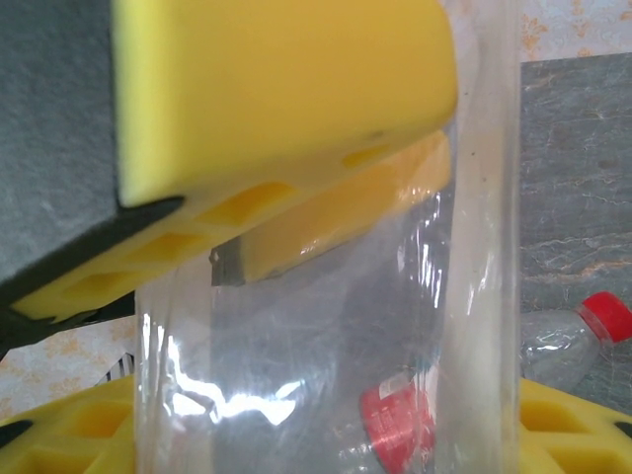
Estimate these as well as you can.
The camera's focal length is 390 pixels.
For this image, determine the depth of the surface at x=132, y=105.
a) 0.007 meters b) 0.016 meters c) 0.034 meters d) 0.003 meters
c

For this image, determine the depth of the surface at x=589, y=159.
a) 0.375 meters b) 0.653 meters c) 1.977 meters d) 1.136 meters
a

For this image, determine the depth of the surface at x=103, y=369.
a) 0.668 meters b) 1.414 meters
a

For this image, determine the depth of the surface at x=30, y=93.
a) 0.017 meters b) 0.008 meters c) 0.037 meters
c

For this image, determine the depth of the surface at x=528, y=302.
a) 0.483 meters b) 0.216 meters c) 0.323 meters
c

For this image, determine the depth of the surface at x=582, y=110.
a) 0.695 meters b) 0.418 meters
b

